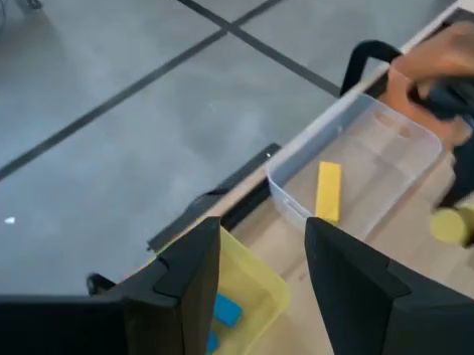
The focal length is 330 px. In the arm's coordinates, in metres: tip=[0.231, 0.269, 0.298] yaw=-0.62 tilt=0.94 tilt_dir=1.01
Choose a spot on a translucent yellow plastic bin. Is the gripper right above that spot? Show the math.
Translucent yellow plastic bin: pixel (251, 285)
Spot straight below the gripper: (272, 347)
Offset right in the picture ≈ -0.023 m
Offset up in the picture ≈ 0.068 m
Picture right, in the arm's axes = (cos(yaw), sin(yaw)) = (cos(-0.62), sin(-0.62)) = (0.814, -0.581)
Picture up, in the arm's axes = (-sin(yaw), cos(yaw)) = (0.581, 0.814)
Move = offset right × picture right + offset up × picture up = -0.023 × (0.814, -0.581) + 0.068 × (0.581, 0.814) = (0.021, 0.069) m
New position = tip + move = (0.231, 0.269) + (0.021, 0.069) = (0.252, 0.338) m
Length of the move = √(0.021² + 0.069²) = 0.072 m
Lined up (within 0.02 m)? 0.072 ≥ 0.02, so no
